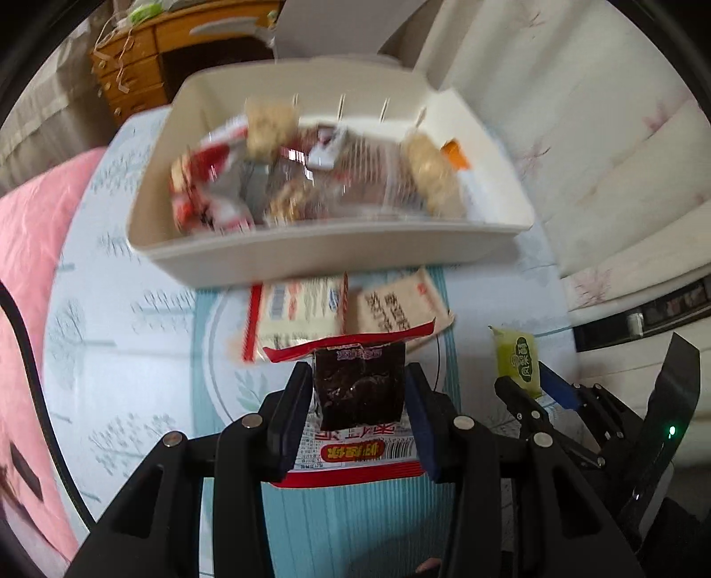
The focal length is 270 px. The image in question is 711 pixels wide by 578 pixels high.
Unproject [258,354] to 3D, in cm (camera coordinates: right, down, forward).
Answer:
(-7.3, 4.0, 19.9)

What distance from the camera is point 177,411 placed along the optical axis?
17.1 centimetres

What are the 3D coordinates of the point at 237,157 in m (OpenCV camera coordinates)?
(-0.081, -0.099, 0.158)

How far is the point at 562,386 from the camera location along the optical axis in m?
0.166

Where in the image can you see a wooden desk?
[177, 40]

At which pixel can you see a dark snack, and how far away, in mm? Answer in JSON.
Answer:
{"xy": [359, 387], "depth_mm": 110}

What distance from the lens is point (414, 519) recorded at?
17.7 cm

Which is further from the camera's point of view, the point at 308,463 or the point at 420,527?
the point at 420,527

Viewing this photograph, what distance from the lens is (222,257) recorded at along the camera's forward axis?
6.25 inches

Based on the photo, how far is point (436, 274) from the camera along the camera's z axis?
0.254 metres

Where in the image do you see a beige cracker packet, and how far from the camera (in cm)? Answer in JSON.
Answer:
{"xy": [400, 306], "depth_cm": 22.0}

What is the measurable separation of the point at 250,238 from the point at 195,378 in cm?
12.2

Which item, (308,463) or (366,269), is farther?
(366,269)

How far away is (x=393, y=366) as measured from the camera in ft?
0.367

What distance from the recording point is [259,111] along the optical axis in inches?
7.91

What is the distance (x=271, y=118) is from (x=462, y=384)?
0.985 ft

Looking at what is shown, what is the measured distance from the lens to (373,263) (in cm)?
22.2

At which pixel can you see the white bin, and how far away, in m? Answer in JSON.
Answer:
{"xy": [333, 253], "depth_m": 0.188}

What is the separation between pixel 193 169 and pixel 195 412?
0.180 meters

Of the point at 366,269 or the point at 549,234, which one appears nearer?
the point at 366,269

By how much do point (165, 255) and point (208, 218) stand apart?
41 millimetres

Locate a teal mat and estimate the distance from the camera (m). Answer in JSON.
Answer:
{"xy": [355, 524], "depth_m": 0.169}

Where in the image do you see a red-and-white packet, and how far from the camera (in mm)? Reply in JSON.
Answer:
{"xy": [297, 311], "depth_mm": 192}
